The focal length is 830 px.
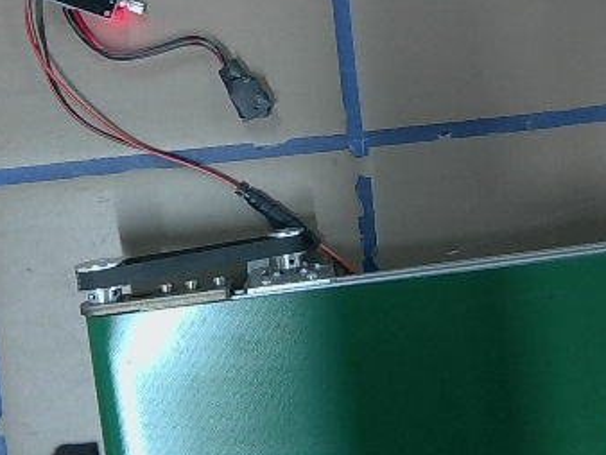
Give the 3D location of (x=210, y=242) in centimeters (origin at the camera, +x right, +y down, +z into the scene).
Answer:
(-5.6, 0.9, 50.9)

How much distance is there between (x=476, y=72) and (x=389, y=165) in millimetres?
76

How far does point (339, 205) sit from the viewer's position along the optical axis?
1.662 feet

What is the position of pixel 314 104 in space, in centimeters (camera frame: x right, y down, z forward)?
(0.7, -7.4, 49.9)

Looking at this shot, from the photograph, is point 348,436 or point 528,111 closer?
point 348,436

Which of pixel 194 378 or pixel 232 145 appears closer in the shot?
pixel 194 378

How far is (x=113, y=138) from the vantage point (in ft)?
1.639

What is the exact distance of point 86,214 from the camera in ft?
1.661

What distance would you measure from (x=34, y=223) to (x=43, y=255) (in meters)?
0.021

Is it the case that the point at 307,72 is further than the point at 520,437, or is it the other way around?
the point at 307,72

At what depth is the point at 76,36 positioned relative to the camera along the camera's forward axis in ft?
1.616

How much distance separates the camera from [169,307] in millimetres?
441

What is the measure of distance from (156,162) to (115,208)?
1.50 inches

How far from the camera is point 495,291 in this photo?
440 mm

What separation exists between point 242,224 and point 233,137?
5.4 centimetres

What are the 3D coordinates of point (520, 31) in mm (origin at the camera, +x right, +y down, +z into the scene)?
(131, -118, 495)

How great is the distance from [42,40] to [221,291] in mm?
194

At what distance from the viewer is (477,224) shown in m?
0.509

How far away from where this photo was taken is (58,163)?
50.2cm

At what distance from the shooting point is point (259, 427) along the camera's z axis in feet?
1.467

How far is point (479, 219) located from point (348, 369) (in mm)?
132
